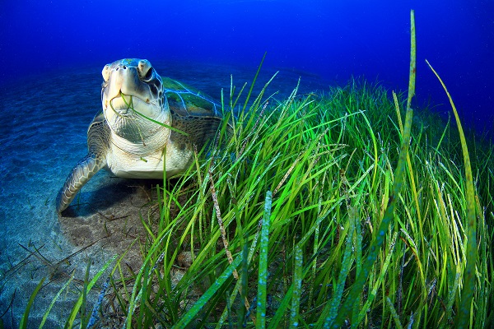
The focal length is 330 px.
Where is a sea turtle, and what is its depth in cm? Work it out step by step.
Pixel: (143, 127)
Endpoints: (56, 201), (199, 91)
Apparent span = √((199 - 56)² + (201 - 91)²) = 180 px
Physical span ≈ 46.0 cm
Depth = focal length × physical span / apparent span = 330 × 46.0 / 180 = 84.3 cm
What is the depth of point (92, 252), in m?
0.73
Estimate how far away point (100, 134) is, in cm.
92.7
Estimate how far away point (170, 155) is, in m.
0.86
